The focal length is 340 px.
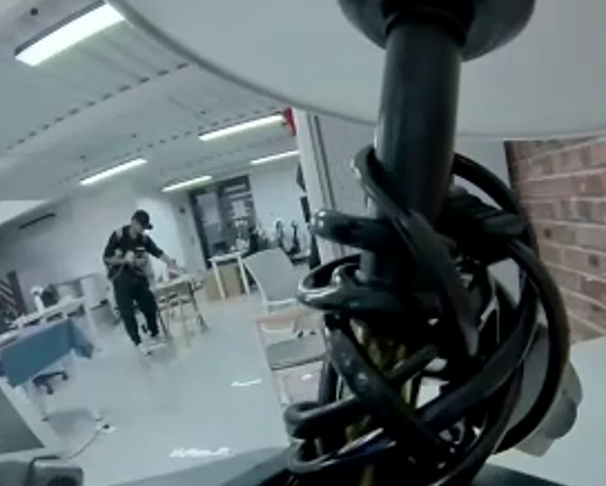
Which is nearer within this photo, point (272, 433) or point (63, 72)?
point (272, 433)

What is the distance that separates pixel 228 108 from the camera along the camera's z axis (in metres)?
4.290

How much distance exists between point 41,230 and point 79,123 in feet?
5.990

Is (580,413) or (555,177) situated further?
(555,177)

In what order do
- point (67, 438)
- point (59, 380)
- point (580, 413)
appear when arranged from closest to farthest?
point (580, 413) < point (67, 438) < point (59, 380)

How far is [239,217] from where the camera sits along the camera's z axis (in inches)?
171.75

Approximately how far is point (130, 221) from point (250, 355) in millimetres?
2612

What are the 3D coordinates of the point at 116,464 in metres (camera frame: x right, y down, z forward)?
(-1.293, 1.440, 1.863)

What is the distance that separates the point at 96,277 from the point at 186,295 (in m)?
1.429

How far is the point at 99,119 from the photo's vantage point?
3.755 meters

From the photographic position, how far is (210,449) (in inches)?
73.83

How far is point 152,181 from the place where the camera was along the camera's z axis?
4391 mm

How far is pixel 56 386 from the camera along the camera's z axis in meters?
3.299

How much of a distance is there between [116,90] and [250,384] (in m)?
3.315

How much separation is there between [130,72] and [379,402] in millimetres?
3960

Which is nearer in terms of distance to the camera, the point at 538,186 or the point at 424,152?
the point at 424,152

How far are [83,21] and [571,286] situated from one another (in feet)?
8.742

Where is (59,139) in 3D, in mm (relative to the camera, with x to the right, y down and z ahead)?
(-3140, -1367, 3879)

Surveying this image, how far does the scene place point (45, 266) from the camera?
14.537ft

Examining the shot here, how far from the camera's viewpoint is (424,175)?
0.076 meters

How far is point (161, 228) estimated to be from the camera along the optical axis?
14.377 ft

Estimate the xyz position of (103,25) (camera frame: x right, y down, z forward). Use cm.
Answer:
(-125.3, -135.4, 180.6)

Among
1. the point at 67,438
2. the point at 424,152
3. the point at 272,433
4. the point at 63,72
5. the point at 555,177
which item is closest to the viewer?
the point at 424,152
